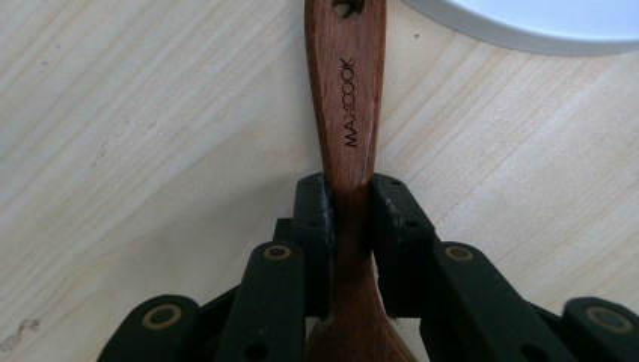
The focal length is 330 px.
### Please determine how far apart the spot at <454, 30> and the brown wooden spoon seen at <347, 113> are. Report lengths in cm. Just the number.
5.2

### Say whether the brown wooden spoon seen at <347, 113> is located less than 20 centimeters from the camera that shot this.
Yes.

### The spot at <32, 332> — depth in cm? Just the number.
11.7

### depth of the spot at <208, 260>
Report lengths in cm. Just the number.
11.3

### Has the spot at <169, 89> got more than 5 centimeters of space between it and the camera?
Yes.

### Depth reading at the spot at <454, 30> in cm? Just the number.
10.4

